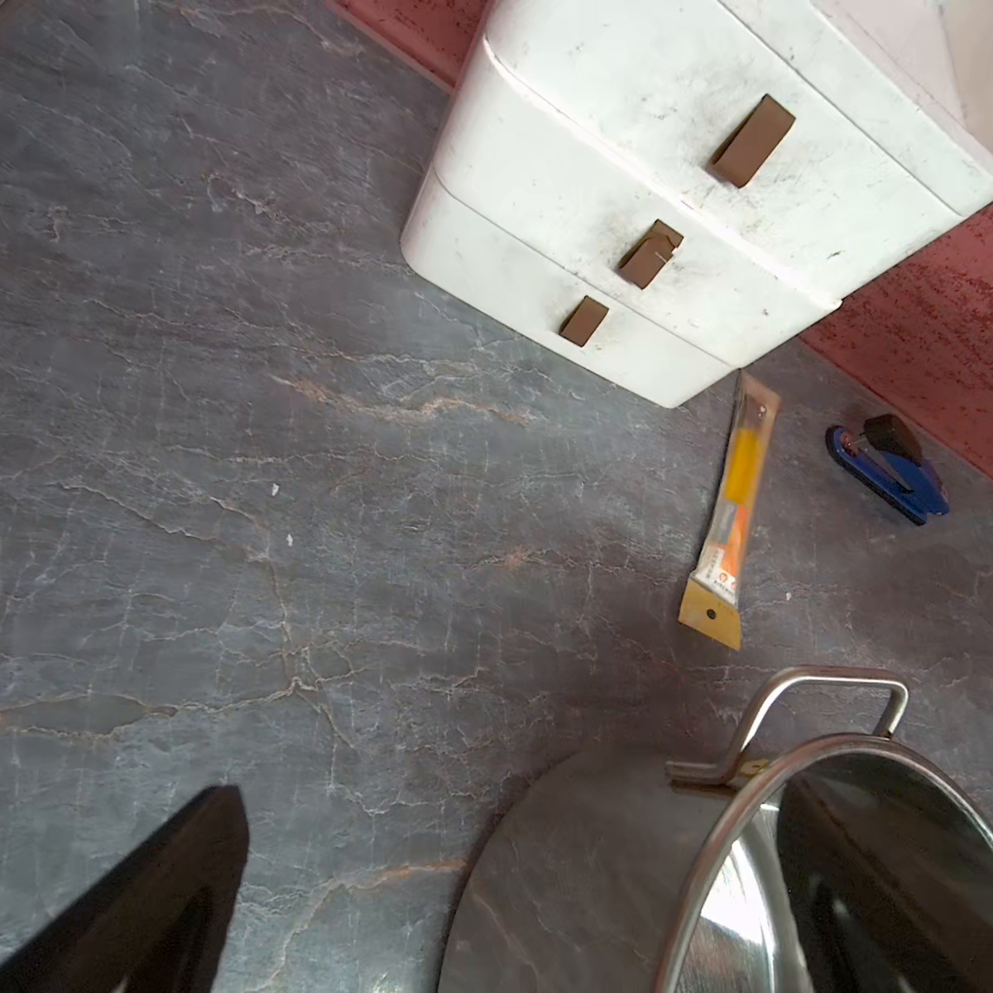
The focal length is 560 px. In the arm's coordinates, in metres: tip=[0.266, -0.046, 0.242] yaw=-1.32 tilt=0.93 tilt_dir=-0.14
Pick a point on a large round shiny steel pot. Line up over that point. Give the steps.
Large round shiny steel pot: at (813, 870)
Where the gripper would land: (304, 750)
Offset right in the picture ≈ 0.039 m
Offset up in the picture ≈ -0.007 m
Picture right, in the arm's axes = (cos(yaw), sin(yaw)) = (cos(-1.32), sin(-1.32)) = (0.248, -0.969)
Picture up, in the arm's axes = (-sin(yaw), cos(yaw)) = (0.969, 0.248)
Move = offset right · picture right + offset up · picture up = 0.039 · (0.248, -0.969) + (-0.007) · (0.969, 0.248) = (0.003, -0.040) m
New position = tip + move = (0.266, -0.046) + (0.003, -0.040) = (0.269, -0.086) m
Distance to move = √(0.003² + (-0.040)²) = 0.040 m
Already lined up (within 0.02 m)? 0.040 ≥ 0.02, so no
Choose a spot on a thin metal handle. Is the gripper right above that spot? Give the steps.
Thin metal handle: at (708, 774)
Where the gripper would land: (304, 750)
Offset right in the picture ≈ 0.144 m
Offset up in the picture ≈ -0.006 m
Picture right, in the arm's axes = (cos(yaw), sin(yaw)) = (cos(-1.32), sin(-1.32)) = (0.248, -0.969)
Picture up, in the arm's axes = (-sin(yaw), cos(yaw)) = (0.969, 0.248)
Move = offset right · picture right + offset up · picture up = 0.144 · (0.248, -0.969) + (-0.006) · (0.969, 0.248) = (0.030, -0.141) m
New position = tip + move = (0.266, -0.046) + (0.030, -0.141) = (0.296, -0.187) m
Distance to move = √(0.030² + (-0.141)²) = 0.144 m
Lined up (within 0.02 m)? 0.144 ≥ 0.02, so no
